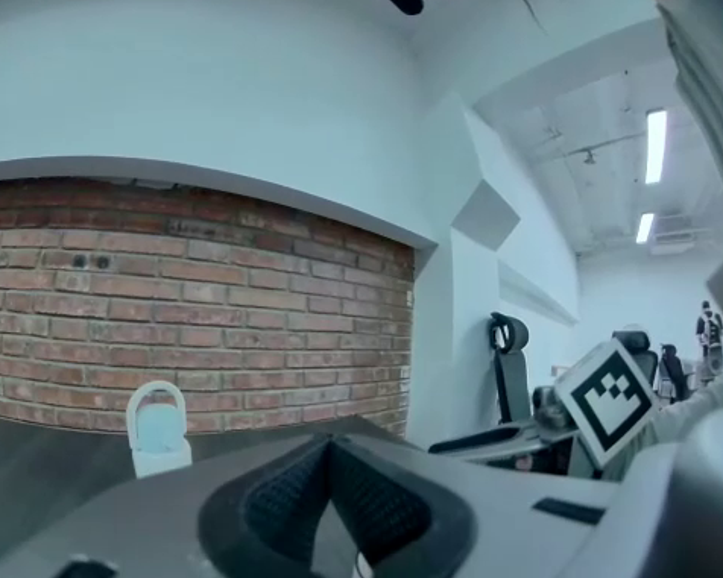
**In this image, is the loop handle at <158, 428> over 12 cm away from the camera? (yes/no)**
Yes

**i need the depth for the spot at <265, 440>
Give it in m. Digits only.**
0.472

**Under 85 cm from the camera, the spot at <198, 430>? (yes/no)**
Yes

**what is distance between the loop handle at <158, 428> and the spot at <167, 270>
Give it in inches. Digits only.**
17.0

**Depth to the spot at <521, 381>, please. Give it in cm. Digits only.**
81.2

